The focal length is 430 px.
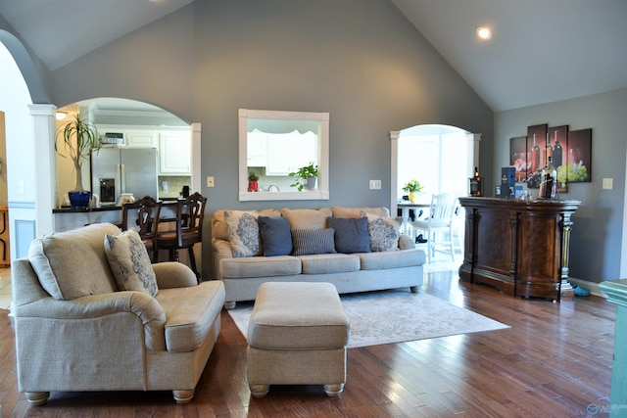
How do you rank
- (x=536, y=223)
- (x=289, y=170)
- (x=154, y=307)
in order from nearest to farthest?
(x=154, y=307) < (x=536, y=223) < (x=289, y=170)

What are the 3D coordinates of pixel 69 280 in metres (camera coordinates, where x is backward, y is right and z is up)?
(-2.29, -1.29, -0.38)

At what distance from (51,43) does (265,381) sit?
3.55 metres

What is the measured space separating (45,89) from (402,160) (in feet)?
19.9

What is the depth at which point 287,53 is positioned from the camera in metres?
5.29

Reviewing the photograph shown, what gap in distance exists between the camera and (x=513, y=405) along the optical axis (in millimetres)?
2365

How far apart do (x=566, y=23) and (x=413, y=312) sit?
128 inches

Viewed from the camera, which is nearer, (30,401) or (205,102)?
(30,401)

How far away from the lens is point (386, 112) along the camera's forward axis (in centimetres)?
573

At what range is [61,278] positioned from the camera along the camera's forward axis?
7.43 feet

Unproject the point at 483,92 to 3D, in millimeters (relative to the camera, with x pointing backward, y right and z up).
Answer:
(-6062, 2378, 1631)

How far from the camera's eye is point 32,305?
2275 millimetres

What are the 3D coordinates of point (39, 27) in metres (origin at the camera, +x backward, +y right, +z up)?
(-3.55, -2.24, 1.49)

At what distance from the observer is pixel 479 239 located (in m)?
5.24

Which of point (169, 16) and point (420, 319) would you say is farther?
point (169, 16)

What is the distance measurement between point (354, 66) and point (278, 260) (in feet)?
9.24

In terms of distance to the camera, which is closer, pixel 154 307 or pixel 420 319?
pixel 154 307

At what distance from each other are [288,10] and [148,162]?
11.8 feet

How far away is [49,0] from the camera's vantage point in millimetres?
3242

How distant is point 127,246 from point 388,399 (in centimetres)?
181

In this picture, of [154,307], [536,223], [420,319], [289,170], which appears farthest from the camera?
[289,170]

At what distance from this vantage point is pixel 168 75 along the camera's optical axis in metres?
4.86

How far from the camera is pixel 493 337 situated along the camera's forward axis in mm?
3426
